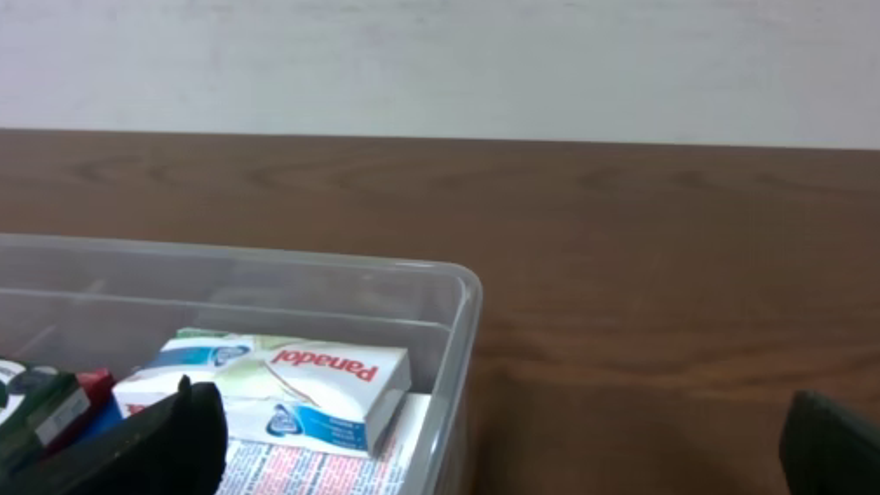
Operator: Estimate how much forward motion is left before the fingertips come level with the container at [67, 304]. Report lengths in centimeters.
Robot: Around 17.6 centimetres forward.
Operator: so is the container left of the tool tip or what
Robot: Yep
